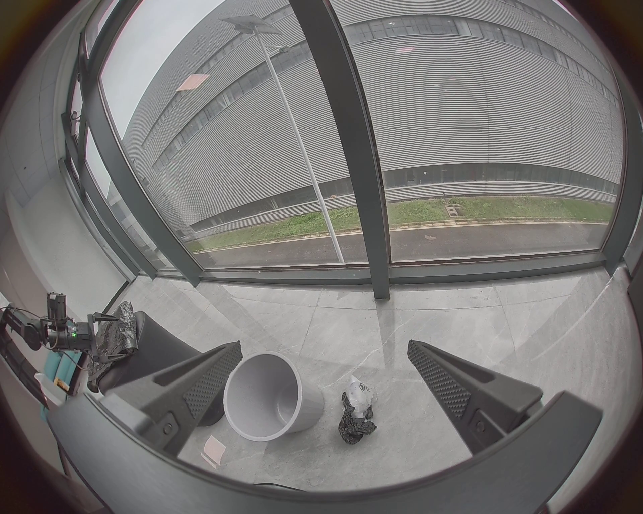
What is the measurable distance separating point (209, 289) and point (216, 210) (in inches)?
26.68

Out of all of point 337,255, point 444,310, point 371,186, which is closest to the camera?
point 371,186

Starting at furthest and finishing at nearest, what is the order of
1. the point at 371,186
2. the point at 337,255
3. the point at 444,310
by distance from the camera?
the point at 337,255, the point at 444,310, the point at 371,186

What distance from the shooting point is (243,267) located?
1.131 metres

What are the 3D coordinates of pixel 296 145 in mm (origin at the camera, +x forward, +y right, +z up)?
(528, -86, 384)

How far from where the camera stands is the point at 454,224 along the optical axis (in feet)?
1.783

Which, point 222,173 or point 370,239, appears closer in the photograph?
point 370,239

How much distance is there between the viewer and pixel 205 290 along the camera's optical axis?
1.198 metres

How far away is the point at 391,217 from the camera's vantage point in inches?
24.10

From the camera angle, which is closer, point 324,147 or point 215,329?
point 324,147

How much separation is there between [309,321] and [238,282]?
0.657 meters

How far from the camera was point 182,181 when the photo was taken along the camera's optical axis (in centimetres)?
74.3

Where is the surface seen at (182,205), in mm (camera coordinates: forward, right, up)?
(872, -860, 318)

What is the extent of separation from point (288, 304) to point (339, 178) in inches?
24.67

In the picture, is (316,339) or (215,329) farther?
(215,329)

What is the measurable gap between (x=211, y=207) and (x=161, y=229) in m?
0.651

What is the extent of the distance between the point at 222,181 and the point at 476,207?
1041mm

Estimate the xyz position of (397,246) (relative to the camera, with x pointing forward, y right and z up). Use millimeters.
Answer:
(690, 319, 47)

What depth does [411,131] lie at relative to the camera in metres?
0.400

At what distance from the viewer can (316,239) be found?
79.4 centimetres

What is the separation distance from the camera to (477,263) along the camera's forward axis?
1.934ft

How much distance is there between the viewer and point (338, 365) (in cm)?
55.9

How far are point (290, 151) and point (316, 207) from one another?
0.765 feet
